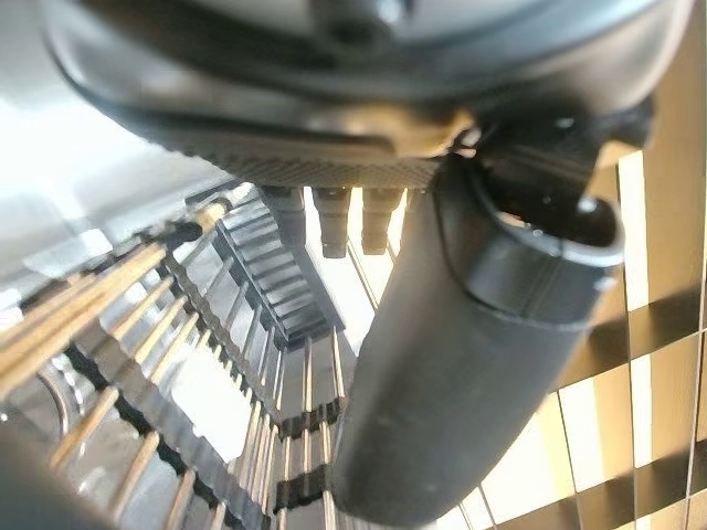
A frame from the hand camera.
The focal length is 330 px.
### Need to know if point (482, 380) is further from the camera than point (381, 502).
No.

